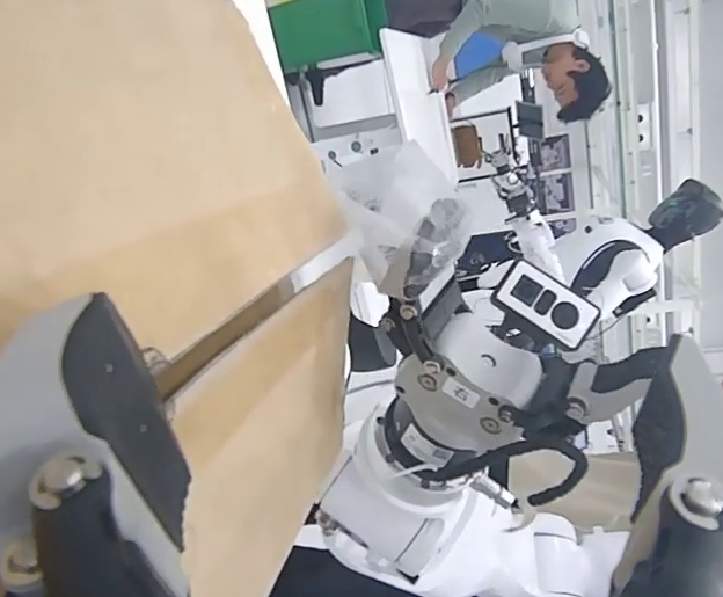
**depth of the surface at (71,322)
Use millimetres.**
about 98 millimetres

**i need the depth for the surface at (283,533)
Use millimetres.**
about 227 millimetres

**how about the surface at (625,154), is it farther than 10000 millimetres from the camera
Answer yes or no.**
no

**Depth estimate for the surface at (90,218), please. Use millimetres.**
about 142 millimetres

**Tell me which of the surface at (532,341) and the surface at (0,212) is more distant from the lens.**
the surface at (532,341)

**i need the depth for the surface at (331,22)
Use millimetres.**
about 1847 millimetres

